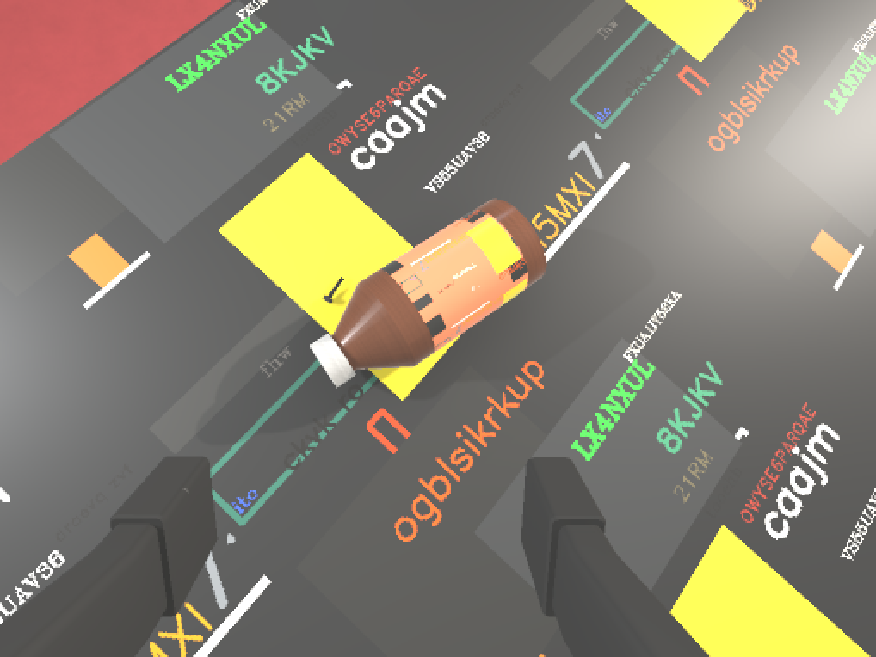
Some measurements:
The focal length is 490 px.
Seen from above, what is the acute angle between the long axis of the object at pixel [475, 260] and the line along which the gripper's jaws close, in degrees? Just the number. 36
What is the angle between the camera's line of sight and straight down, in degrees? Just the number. 14
